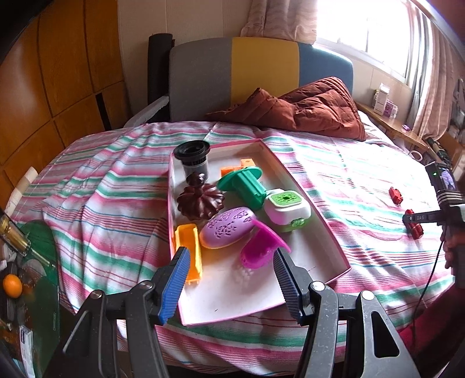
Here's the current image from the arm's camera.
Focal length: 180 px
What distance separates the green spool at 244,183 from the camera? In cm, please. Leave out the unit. 24.7
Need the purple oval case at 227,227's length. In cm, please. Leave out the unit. 7.3
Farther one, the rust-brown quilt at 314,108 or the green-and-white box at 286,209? rust-brown quilt
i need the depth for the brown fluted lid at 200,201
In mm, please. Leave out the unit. 222
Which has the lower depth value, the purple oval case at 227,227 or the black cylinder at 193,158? purple oval case
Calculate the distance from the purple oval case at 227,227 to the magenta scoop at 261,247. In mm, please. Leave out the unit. 48
